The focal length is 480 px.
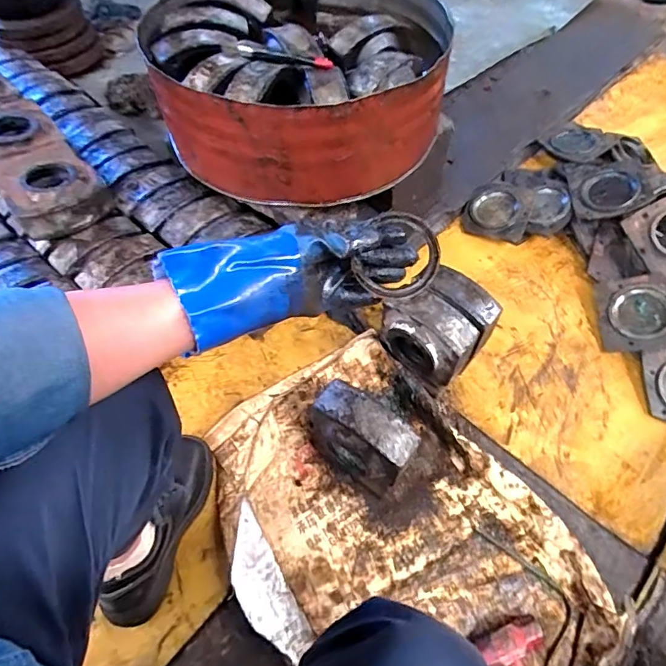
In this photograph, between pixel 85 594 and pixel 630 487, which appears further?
pixel 630 487

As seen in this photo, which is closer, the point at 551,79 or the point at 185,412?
the point at 185,412

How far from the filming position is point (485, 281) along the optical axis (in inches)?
38.75

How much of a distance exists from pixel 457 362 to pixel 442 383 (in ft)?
0.314

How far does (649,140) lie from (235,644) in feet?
4.985

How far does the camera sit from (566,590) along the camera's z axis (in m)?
0.684

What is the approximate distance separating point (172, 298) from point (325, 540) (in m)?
0.499

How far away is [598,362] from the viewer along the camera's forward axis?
88.3 centimetres

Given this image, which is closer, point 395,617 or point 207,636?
point 395,617

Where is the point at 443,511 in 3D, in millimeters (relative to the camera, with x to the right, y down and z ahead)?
(172, 276, 745)

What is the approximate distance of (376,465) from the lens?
26.13 inches

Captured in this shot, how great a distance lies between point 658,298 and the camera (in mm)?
879

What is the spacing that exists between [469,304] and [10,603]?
652mm

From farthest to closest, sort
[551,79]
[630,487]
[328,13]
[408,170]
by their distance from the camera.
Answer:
[551,79]
[328,13]
[408,170]
[630,487]

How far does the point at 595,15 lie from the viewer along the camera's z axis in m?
1.617

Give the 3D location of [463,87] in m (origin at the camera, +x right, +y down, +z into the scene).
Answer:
(0.383, -0.718, 1.355)

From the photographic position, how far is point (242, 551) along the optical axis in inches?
28.24

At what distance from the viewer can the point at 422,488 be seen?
0.769 m

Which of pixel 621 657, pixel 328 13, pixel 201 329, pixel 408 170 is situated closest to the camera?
pixel 201 329

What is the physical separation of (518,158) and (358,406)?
2.945ft

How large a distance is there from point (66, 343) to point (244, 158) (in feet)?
1.775

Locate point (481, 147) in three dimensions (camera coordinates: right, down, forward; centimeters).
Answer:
(40.0, -49.8, 125.1)

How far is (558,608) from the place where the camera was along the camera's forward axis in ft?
2.206
